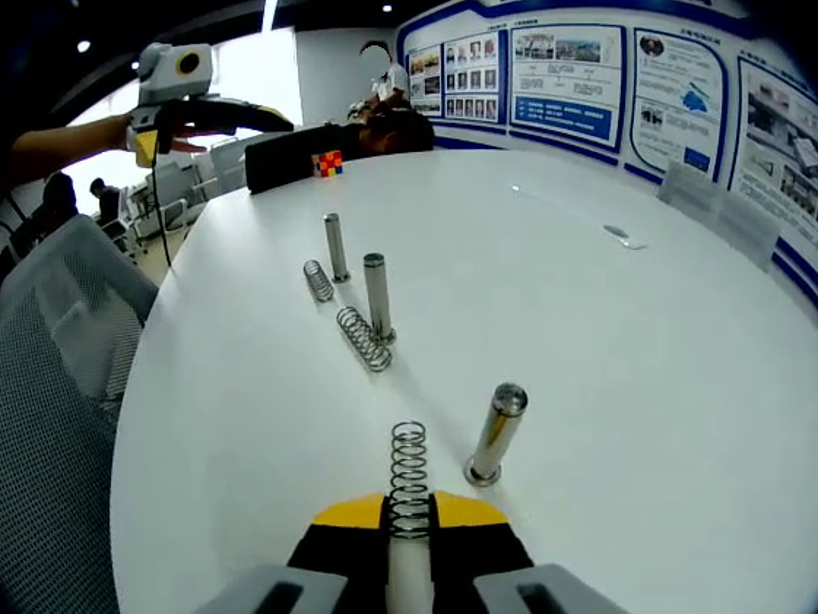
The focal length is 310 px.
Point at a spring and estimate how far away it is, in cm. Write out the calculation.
Position in the image: (408, 478)
Endpoints: (390, 480), (427, 480)
Size in pixels = 427 - 390 = 37 px
True size ≈ 1.6 cm
Distance from the camera = focal length · true size / size in pixels = 310 · 1.6 / 37 = 13.4 cm
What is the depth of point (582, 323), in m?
0.20
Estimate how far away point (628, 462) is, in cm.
12.4
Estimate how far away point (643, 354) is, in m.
0.18
